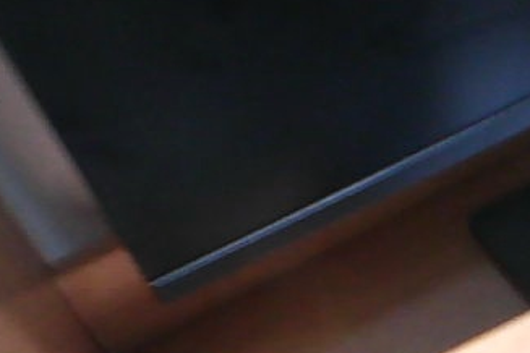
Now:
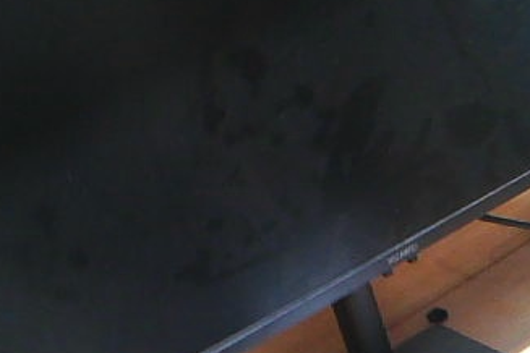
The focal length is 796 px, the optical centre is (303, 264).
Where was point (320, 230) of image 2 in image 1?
out of view
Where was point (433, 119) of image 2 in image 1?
out of view
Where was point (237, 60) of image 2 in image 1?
out of view
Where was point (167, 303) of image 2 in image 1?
[352, 84]
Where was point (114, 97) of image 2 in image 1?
out of view
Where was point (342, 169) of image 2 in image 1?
out of view
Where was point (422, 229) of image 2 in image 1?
out of view
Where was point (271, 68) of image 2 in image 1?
out of view
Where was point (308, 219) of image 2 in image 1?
out of view
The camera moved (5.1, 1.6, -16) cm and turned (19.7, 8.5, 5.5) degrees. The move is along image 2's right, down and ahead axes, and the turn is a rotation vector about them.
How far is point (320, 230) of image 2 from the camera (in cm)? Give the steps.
In image 1: out of view, so can't triangulate
Estimated depth ≈ 50.7 cm
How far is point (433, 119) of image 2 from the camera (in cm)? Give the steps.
In image 1: out of view, so can't triangulate
Estimated depth ≈ 53.1 cm
